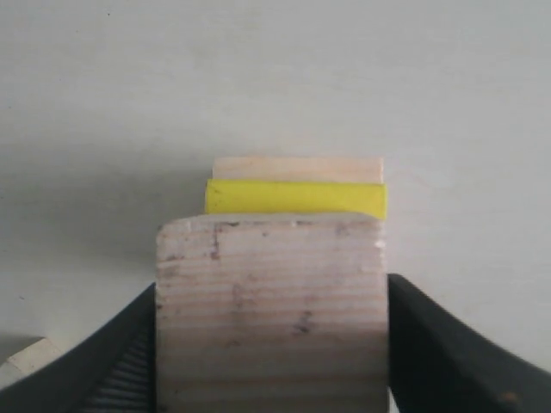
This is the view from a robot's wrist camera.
Q1. how much do i slide the jaws over and up or down so they're lined up on the yellow cube near <294, 196>
A1. right 0.6 centimetres, up 2.1 centimetres

Q2. I want to know how far the grainy cube near <271, 311> is from the camera.
A2. 9.3 centimetres

Q3. Along the gripper's forward direction, how far do the fingertips have left to the yellow cube near <294, 196>?
A3. 3.2 centimetres

Q4. Sideways, where's the grainy cube near <271, 311> compared to the fingertips?
A4. left 0.2 centimetres

